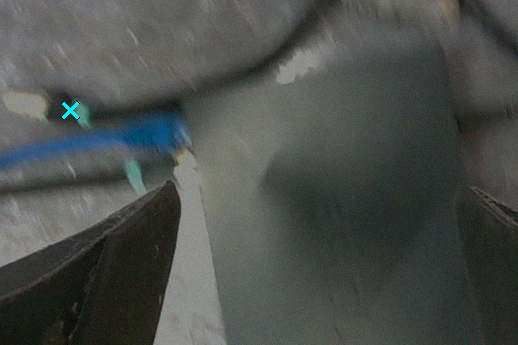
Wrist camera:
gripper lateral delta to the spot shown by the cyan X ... left 11.2 cm
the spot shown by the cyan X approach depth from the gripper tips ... 7.4 cm
